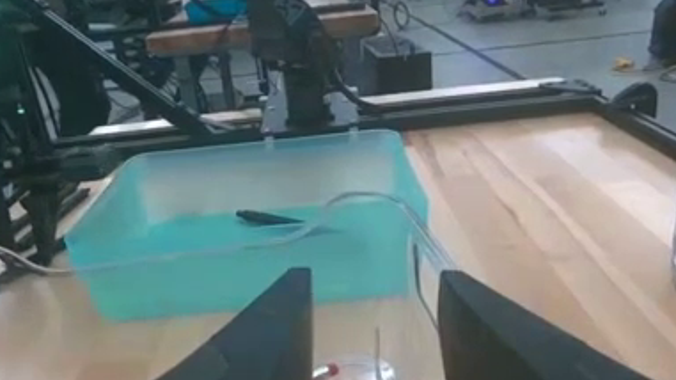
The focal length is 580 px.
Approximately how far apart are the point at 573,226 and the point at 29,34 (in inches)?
18.92

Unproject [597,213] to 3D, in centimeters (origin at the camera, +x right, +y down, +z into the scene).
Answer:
(22.5, 2.1, 50.7)

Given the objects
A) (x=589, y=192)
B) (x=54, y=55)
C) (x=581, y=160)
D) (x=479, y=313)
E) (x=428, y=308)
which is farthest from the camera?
(x=54, y=55)

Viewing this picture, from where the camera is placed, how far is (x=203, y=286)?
15.50 inches

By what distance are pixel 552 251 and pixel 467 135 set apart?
0.971 feet

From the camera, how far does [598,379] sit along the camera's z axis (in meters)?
0.061

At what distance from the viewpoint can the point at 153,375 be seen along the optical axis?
350mm

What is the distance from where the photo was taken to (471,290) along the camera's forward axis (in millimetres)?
87

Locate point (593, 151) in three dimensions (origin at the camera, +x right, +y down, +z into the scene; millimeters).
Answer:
(282, -42, 647)

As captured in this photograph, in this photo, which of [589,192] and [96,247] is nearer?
[96,247]

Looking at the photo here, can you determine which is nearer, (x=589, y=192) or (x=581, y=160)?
(x=589, y=192)

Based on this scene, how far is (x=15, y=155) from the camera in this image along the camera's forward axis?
0.441 metres

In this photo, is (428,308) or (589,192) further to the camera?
(589,192)

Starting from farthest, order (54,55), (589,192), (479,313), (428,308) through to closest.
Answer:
(54,55) → (589,192) → (428,308) → (479,313)

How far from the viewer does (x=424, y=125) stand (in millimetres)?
764

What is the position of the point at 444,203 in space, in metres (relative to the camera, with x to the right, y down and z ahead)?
(0.101, 0.013, 0.551)

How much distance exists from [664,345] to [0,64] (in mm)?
495

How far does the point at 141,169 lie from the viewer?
0.529 m

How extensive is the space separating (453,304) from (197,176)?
1.607 feet

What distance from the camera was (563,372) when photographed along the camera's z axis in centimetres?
6.3

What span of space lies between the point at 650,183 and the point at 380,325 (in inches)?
13.13

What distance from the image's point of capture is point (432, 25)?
4.501 m

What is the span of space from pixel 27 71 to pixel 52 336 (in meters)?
0.213
